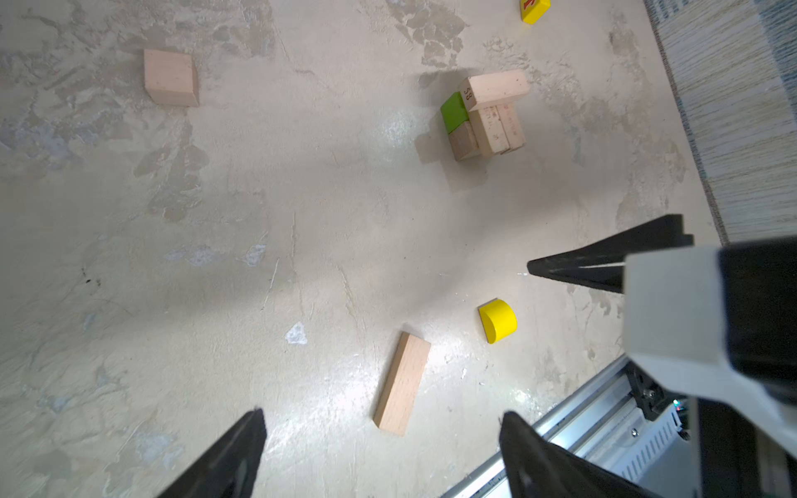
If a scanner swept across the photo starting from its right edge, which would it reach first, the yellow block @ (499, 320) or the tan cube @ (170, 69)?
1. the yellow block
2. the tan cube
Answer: 1.
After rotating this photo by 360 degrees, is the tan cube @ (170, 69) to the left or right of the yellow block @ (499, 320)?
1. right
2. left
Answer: 2.
